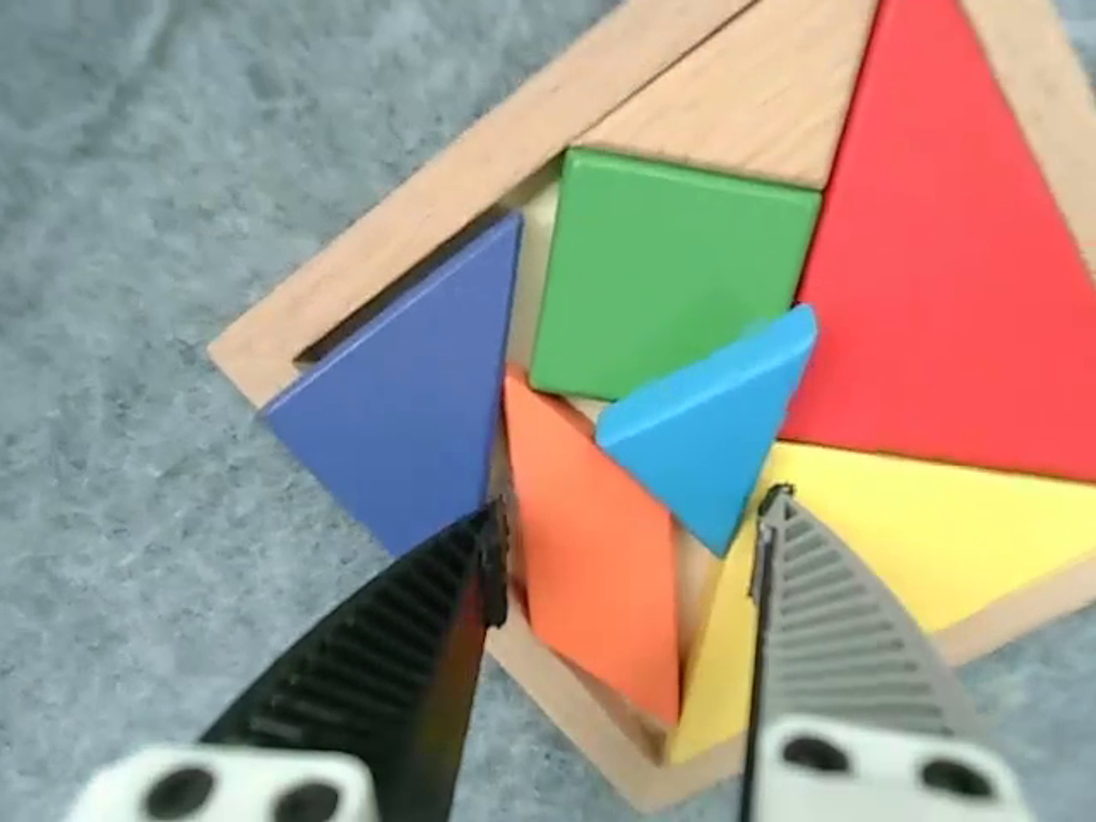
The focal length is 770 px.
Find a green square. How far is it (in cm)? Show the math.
Pixel: (668, 274)
Endpoints: (547, 266), (786, 309)
Apparent size = √((786 - 547)² + (309 - 266)²) = 243 px
True size ≈ 3.4 cm
Distance from the camera = focal length × true size / apparent size = 770 × 3.4 / 243 = 10.8 cm
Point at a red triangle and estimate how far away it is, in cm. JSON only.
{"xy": [934, 257], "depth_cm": 10.6}
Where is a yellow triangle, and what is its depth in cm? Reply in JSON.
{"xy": [891, 531], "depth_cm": 12.3}
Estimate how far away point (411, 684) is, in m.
0.091
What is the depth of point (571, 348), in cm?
11.3
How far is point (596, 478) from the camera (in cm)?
12.1
